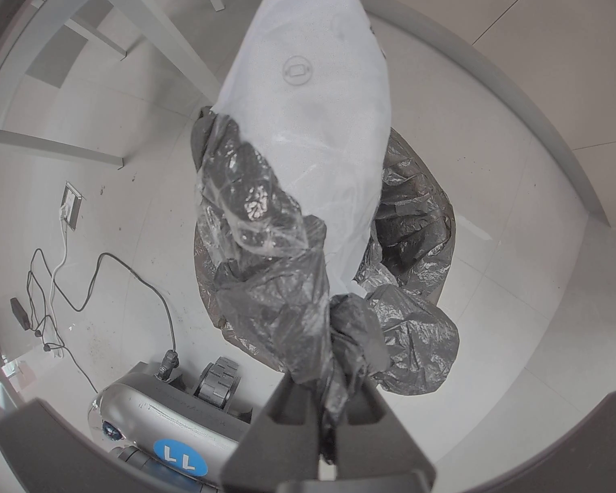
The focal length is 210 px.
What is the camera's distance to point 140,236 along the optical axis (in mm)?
434

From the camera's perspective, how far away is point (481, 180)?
38.5cm

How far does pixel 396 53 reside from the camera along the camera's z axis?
346 mm

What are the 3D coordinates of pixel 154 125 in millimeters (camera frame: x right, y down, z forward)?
(-375, -281, 392)

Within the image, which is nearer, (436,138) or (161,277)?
(436,138)

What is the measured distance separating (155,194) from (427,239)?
0.53 meters

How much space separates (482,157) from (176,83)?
2.500 feet

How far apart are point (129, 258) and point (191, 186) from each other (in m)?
0.26

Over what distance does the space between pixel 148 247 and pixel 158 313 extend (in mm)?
170

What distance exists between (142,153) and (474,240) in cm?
82.5

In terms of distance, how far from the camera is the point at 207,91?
0.27m

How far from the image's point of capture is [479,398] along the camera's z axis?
1.587ft

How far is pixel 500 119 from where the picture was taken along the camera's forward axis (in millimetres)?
353

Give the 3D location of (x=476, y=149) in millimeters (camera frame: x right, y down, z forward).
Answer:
(397, -225, 374)

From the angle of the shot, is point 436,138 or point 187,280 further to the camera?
point 187,280

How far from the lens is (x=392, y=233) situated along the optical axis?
196 mm

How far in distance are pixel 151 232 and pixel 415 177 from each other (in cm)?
53.8

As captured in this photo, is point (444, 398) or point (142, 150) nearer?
point (142, 150)

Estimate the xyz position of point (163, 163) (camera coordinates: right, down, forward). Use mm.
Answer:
(-334, -182, 406)

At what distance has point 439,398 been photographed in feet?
1.59

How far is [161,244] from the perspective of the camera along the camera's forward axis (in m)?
0.43
